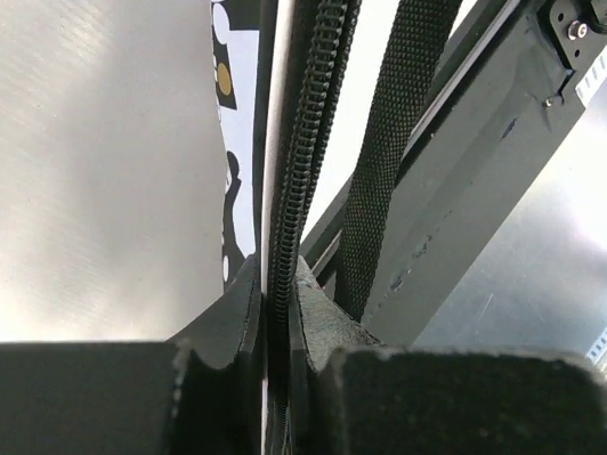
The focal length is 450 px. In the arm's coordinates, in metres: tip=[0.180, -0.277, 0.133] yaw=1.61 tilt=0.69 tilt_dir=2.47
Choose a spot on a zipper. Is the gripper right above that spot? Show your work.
Zipper: at (337, 11)
Spot straight below the gripper: (177, 173)
Offset right in the picture: about -0.014 m, ignoring height (the point only appears right of the landing spot because of the viewpoint)
Offset up in the picture: about 0.076 m
Picture right, in the arm's axes = (cos(yaw), sin(yaw)) = (cos(1.61), sin(1.61)) = (-0.039, 0.999)
Picture up, in the arm's axes = (-sin(yaw), cos(yaw)) = (-0.999, -0.039)
Move = offset right * picture right + offset up * picture up = -0.014 * (-0.039, 0.999) + 0.076 * (-0.999, -0.039) = (-0.075, -0.017) m
New position = tip + move = (0.180, -0.277) + (-0.075, -0.017) = (0.105, -0.294) m
Distance to move = sqrt((-0.075)^2 + (-0.017)^2) = 0.077 m
Lined up (within 0.02 m)? 0.077 >= 0.02, so no
